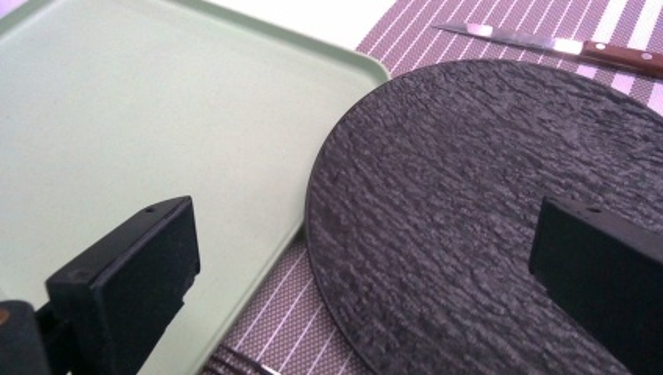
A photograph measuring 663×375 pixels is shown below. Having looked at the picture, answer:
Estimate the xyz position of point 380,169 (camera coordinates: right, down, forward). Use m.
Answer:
(0.029, -0.011, 0.195)

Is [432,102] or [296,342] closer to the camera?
[296,342]

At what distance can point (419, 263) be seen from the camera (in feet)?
0.56

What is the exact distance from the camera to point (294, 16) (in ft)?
0.99

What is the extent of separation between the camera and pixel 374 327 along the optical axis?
153 mm

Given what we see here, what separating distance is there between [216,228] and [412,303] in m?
0.12

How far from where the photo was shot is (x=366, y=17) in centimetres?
28.9

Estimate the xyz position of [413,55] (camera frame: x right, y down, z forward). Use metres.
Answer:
(0.064, -0.103, 0.261)

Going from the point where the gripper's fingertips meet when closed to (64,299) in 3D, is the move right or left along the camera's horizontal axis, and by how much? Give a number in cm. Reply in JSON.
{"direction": "left", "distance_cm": 5.4}

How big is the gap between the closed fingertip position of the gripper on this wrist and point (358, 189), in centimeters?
7.7

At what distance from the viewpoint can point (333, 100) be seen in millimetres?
246

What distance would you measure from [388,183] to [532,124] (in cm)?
9.6

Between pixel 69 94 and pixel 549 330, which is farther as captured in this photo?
pixel 69 94

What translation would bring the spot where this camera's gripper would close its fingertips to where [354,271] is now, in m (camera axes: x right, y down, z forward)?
(0.003, 0.033, 0.055)

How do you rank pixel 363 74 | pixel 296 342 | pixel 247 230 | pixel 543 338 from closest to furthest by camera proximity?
pixel 543 338 → pixel 296 342 → pixel 247 230 → pixel 363 74

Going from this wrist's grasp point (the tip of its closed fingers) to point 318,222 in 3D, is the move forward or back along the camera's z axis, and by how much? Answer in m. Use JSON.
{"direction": "forward", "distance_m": 0.067}

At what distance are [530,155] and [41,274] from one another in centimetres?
29.8

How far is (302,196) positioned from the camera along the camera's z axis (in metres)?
0.21

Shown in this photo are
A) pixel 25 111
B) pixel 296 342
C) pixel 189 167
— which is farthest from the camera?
pixel 25 111

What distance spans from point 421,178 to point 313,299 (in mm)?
89

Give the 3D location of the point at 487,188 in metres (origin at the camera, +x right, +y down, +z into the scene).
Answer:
(0.087, 0.000, 0.187)

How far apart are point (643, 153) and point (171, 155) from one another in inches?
11.22

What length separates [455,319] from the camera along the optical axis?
15.6 cm

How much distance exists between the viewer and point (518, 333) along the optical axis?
152 millimetres

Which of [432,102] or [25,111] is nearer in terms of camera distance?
[432,102]

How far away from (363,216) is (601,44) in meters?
0.21

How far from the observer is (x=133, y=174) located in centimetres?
23.2
